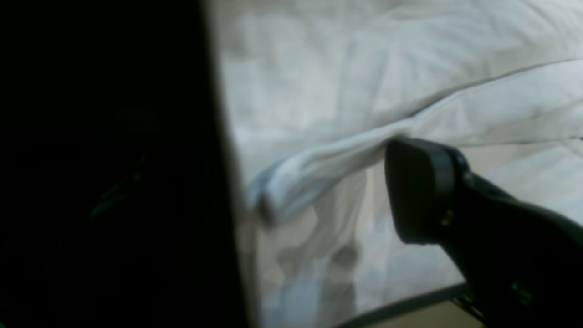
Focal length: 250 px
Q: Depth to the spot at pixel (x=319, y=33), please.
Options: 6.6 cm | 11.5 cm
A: 11.5 cm
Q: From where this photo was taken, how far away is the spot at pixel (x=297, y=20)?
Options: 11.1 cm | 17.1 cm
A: 11.1 cm
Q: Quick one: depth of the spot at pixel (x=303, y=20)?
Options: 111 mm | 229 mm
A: 111 mm
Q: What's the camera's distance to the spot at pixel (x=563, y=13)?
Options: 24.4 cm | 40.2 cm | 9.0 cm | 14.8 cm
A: 14.8 cm
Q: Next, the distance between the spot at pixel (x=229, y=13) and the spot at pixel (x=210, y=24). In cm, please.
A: 0.9 cm.
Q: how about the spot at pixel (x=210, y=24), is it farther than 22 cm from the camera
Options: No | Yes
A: No
